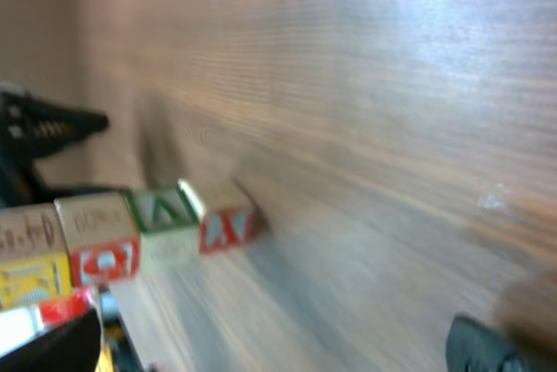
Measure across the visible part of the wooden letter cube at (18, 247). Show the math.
Physical span ≈ 4.0 cm
Endpoints: (12, 208), (28, 302)
Apparent span = √((28 − 12)² + (302 − 208)²) = 95 px
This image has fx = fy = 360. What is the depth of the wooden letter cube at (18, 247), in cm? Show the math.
Depth = focal length × physical span ÷ apparent span = 360 × 4.0 ÷ 95 = 15.2 cm
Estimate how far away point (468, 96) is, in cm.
9.5
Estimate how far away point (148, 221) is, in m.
0.168
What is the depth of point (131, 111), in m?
0.382
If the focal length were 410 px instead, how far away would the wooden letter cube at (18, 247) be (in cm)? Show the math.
Depth = focal length × physical span ÷ apparent span = 410 × 4.0 ÷ 95 = 17.3 cm
